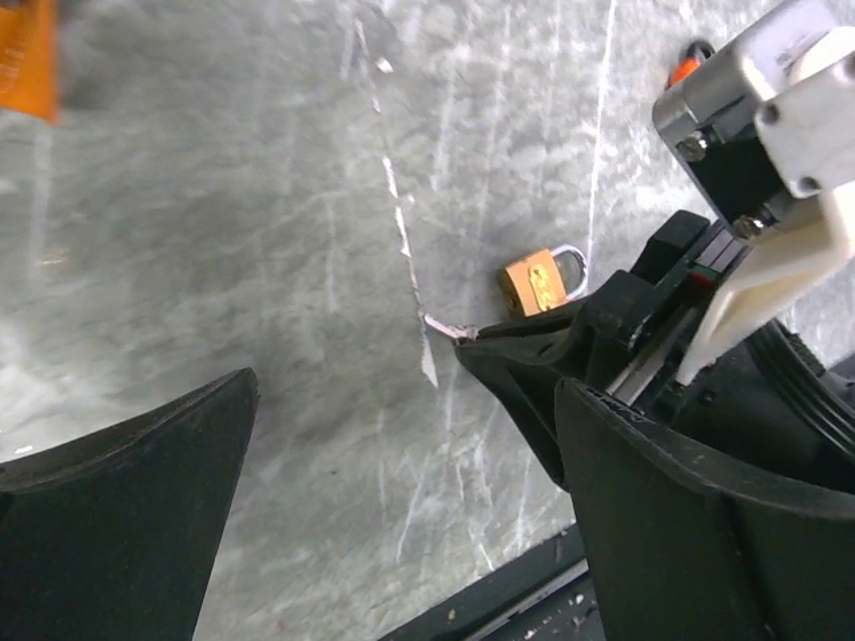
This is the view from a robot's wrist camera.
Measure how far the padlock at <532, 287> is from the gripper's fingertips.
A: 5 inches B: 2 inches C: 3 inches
A
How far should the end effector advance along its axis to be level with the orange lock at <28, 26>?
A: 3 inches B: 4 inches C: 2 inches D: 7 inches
A
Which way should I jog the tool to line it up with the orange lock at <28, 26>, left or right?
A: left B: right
A
